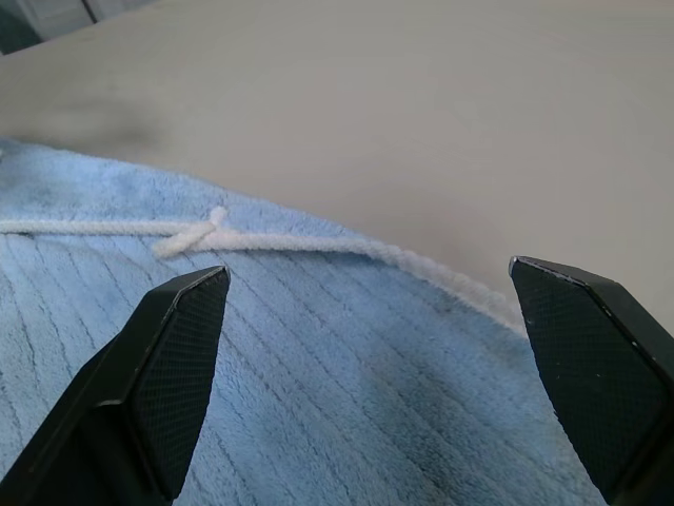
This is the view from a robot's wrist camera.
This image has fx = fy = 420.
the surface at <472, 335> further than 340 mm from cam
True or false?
false
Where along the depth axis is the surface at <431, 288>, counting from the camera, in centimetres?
The depth of the surface at <431, 288> is 16.5 cm.
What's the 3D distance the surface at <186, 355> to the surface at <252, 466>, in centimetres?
The segment joining the surface at <186, 355> and the surface at <252, 466> has a length of 7.4 cm.
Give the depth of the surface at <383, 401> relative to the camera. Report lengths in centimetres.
The surface at <383, 401> appears at a camera distance of 13.6 cm.
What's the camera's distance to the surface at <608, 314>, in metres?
In camera coordinates, the surface at <608, 314> has a depth of 0.068 m.
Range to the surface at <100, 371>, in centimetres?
The surface at <100, 371> is at a depth of 6.0 cm.
